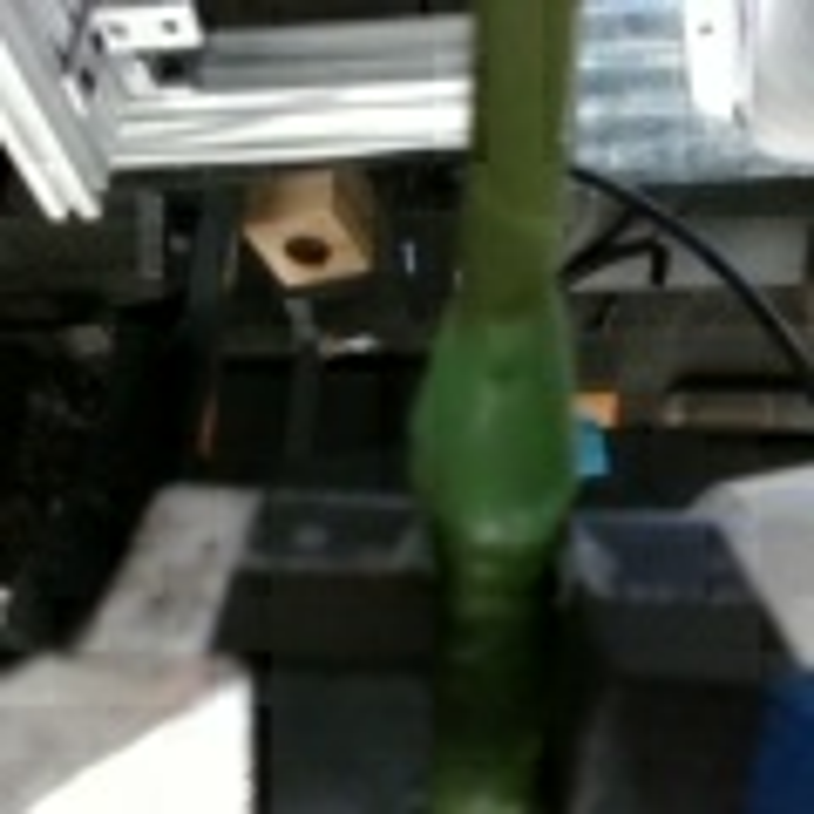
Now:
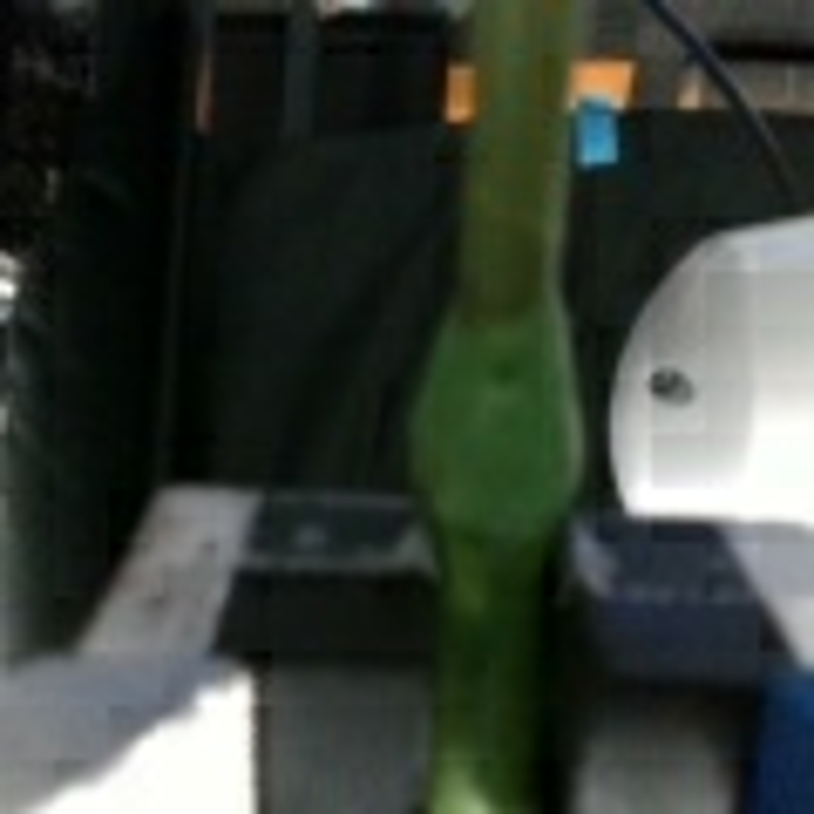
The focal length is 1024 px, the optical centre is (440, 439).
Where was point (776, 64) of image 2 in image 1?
[749, 395]
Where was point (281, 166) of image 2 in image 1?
[279, 482]
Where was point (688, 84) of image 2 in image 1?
[668, 408]
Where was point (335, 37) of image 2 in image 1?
[336, 375]
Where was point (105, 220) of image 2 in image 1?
[100, 537]
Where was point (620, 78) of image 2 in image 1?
[603, 408]
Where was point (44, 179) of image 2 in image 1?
[46, 509]
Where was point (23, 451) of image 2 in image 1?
out of view
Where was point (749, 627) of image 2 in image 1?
on the gripper
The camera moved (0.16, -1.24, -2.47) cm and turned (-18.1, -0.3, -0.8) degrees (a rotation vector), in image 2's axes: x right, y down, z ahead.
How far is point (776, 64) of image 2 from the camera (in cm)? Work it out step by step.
In image 1: (749, 395)
Lens distortion: small
Without the rotation = (749, 395) rotated by (18.1, 0.3, 0.8) degrees = (779, 59)
Disparity in y = 59 - 64 = -5 px, too small to triangulate
Depth by eye ≈ 197.8 cm
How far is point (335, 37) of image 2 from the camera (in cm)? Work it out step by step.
In image 1: (336, 375)
Lens distortion: small
Without the rotation = (336, 375) rotated by (18.1, 0.3, 0.8) degrees = (337, 31)
Disparity in y = 31 - 37 = -6 px, too small to triangulate
Depth by eye ≈ 193.5 cm
